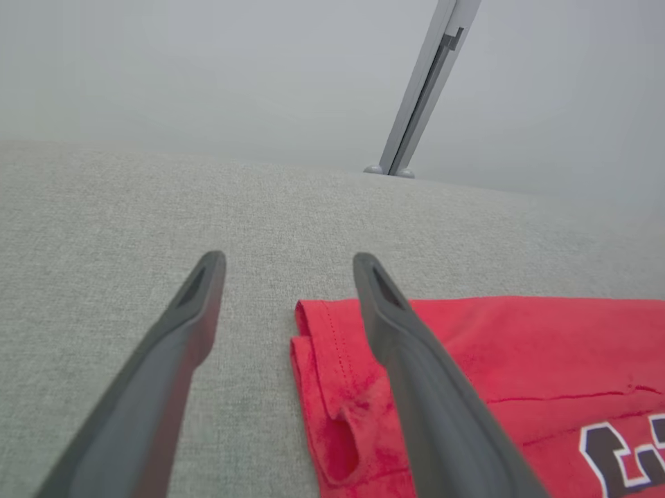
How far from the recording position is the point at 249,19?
50.9 centimetres

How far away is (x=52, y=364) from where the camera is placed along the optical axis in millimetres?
148

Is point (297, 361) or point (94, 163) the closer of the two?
point (297, 361)

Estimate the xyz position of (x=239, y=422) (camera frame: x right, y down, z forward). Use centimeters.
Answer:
(-4.2, 7.9, 15.2)

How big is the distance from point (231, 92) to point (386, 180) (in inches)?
14.15

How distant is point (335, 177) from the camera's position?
0.375m

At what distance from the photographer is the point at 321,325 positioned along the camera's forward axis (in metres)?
0.184

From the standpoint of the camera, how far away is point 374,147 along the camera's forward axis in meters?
0.686

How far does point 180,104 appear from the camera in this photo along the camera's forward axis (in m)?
0.576

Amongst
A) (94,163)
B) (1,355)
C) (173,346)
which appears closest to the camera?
(173,346)

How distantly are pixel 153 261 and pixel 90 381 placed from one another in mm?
83

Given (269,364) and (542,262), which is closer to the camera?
(269,364)

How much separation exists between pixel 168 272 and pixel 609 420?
270mm

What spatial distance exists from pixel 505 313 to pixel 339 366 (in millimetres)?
120

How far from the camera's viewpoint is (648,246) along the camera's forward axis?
39.1 cm

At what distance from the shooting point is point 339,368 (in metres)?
0.169

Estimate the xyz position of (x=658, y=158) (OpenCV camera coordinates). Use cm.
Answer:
(73.3, -20.4, 79.2)

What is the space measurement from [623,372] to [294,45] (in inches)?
22.77

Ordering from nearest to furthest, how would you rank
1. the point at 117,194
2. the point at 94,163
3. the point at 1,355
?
the point at 1,355 → the point at 117,194 → the point at 94,163

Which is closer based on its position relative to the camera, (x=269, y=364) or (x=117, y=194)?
(x=269, y=364)

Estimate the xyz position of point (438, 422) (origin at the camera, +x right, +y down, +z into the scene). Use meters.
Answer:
(0.018, 0.030, 0.061)

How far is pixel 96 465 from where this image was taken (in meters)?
0.049

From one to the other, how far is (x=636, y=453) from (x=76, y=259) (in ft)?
1.101
